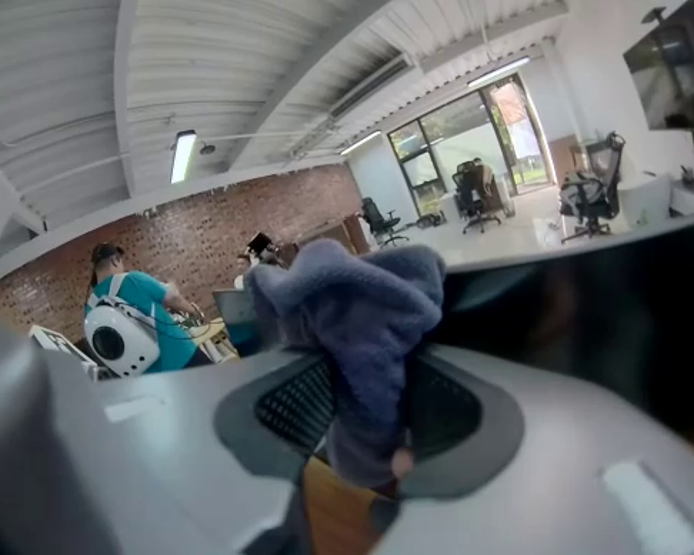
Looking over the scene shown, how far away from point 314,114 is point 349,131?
1.514 meters

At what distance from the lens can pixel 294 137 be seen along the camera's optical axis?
11.187ft

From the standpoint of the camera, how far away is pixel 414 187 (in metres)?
4.950

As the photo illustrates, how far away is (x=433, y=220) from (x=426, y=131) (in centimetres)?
215.9

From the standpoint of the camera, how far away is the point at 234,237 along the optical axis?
3522 millimetres

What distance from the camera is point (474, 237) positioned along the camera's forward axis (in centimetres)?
290.0

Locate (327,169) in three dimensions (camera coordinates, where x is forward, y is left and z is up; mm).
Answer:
(4798, 510, 2612)

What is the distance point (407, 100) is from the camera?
11.402 feet

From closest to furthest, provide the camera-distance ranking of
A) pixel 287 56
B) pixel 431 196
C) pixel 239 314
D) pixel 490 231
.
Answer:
pixel 239 314 < pixel 287 56 < pixel 490 231 < pixel 431 196

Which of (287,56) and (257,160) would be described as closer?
(287,56)

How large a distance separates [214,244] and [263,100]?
7.711 ft

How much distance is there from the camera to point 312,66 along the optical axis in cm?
152.0

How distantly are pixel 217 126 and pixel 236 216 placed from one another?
1619 millimetres

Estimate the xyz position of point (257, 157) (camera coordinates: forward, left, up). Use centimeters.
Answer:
(357.2, 175.3, 220.9)

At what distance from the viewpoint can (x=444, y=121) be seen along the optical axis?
3.728 meters

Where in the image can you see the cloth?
(353, 324)

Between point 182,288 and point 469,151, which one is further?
point 469,151

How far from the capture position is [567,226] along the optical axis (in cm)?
175.2
